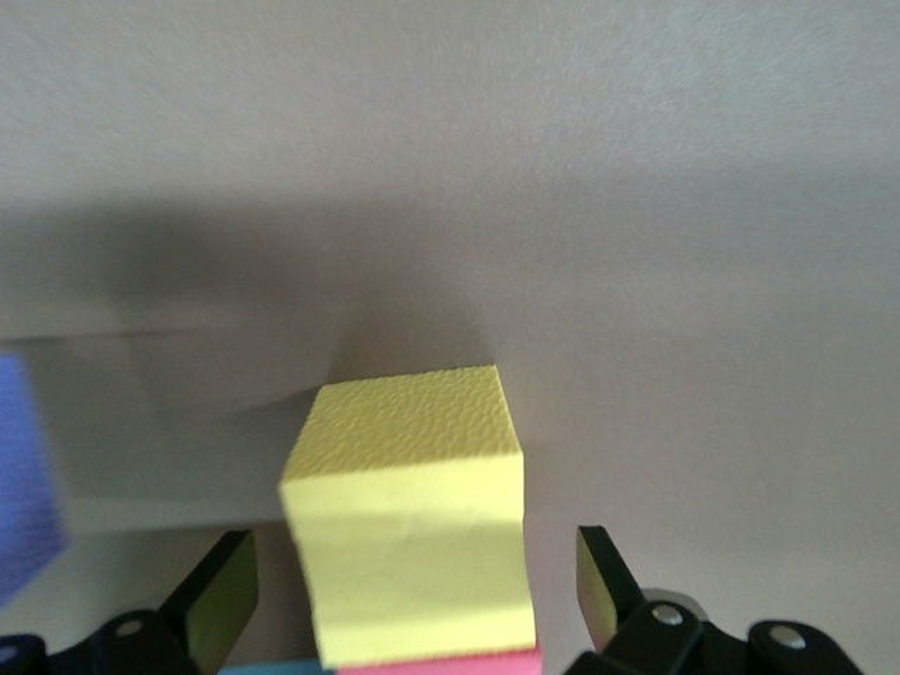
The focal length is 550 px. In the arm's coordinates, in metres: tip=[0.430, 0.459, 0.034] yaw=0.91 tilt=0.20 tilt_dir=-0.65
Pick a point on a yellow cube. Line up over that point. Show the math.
Yellow cube: at (408, 542)
Going straight down, the gripper lands at: (417, 537)
Error right in the picture: about -0.001 m
Error up in the picture: about 0.013 m
Picture right, in the arm's axes = (cos(yaw), sin(yaw)) = (cos(0.91), sin(0.91)) = (0.614, 0.790)
Picture up, in the arm's axes = (-sin(yaw), cos(yaw)) = (-0.790, 0.614)
Move = error right * picture right + error up * picture up = -0.001 * (0.614, 0.790) + 0.013 * (-0.790, 0.614) = (-0.011, 0.007) m
Goal = tip + move = (0.430, 0.459) + (-0.011, 0.007) = (0.419, 0.466) m
Length of the move = sqrt((-0.011)^2 + 0.007^2) = 0.013 m
Lined up to begin with (within 0.02 m)? 0.013 < 0.02, so yes
